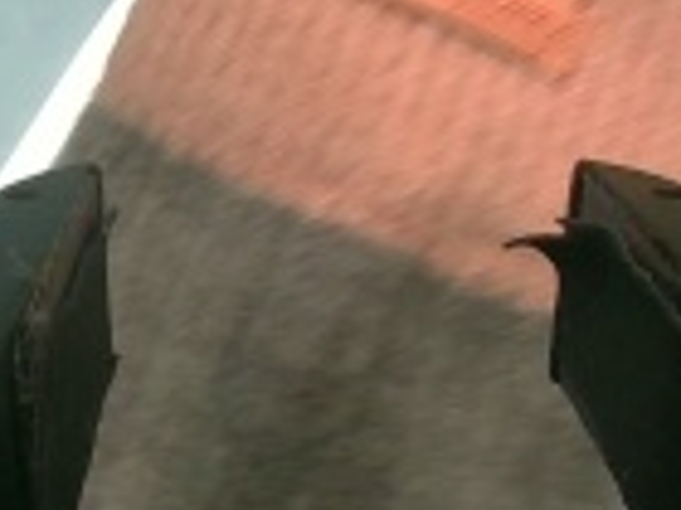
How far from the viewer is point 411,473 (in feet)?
0.49

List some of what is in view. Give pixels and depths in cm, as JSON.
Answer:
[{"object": "grey leg", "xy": [333, 507], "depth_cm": 14.9}]

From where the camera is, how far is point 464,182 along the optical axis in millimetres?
150

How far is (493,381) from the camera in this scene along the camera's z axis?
0.15 meters

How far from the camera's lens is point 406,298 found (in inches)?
6.07

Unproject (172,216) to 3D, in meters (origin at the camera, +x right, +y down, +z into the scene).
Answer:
(-0.025, -0.006, 0.155)

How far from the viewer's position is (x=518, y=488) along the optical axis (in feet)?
0.50

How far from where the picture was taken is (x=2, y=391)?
74mm

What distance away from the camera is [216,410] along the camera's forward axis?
150mm

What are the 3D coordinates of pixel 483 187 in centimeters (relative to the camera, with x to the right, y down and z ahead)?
(2.0, -1.0, 15.0)

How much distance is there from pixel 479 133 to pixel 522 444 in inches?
1.77

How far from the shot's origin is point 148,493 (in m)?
0.15
